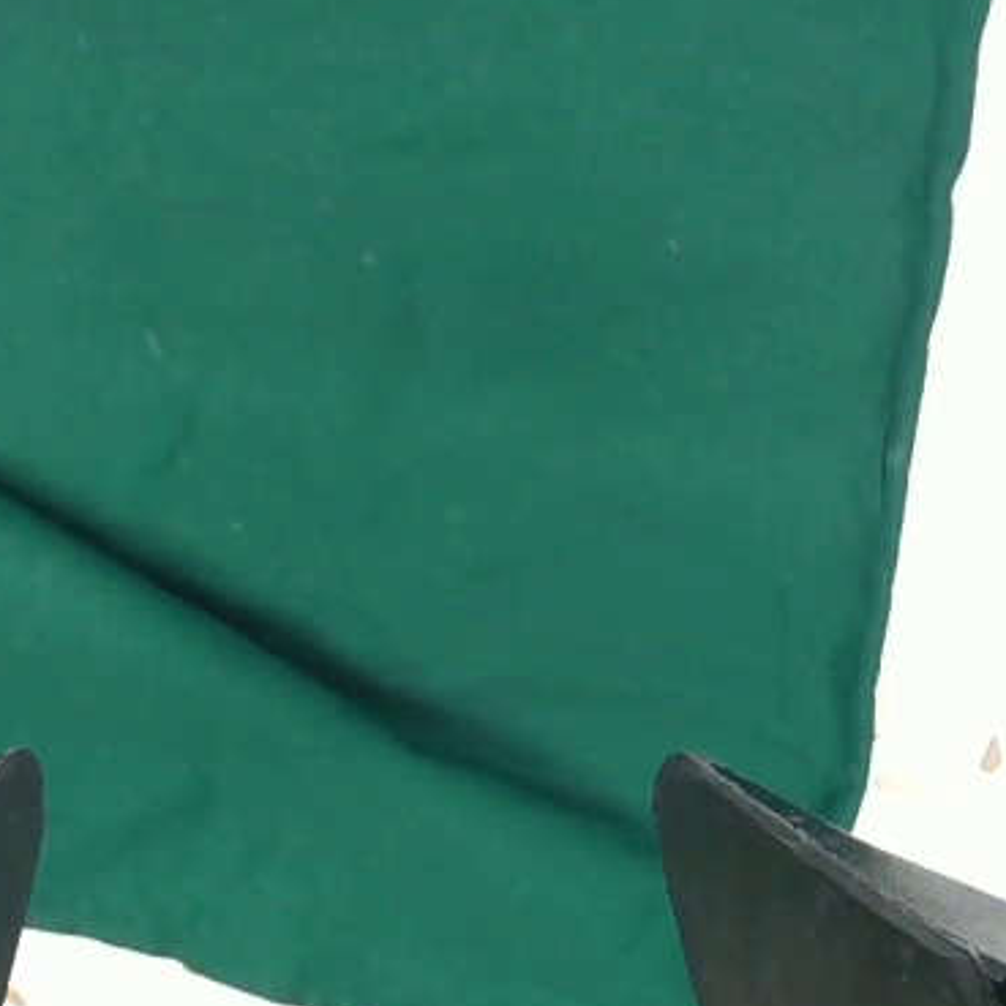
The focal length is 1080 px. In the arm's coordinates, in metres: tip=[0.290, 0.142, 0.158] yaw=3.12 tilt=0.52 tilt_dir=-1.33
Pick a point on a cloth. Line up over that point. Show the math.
Cloth: at (339, 415)
Going straight down, the gripper lands at: (432, 516)
Gap right in the picture: about -0.025 m
Gap up in the picture: about 0.026 m
Picture right, in the arm's axes = (cos(yaw), sin(yaw)) = (cos(3.12), sin(3.12)) = (-1.000, 0.022)
Picture up, in the arm's axes = (-sin(yaw), cos(yaw)) = (-0.022, -1.000)
Move = gap right * picture right + gap up * picture up = -0.025 * (-1.000, 0.022) + 0.026 * (-0.022, -1.000) = (0.024, -0.027) m
Goal = tip + move = (0.290, 0.142) + (0.024, -0.027) = (0.314, 0.115) m
Length of the move = sqrt(0.024^2 + (-0.027)^2) = 0.036 m
Already lined up (within 0.02 m)? 0.036 >= 0.02, so no
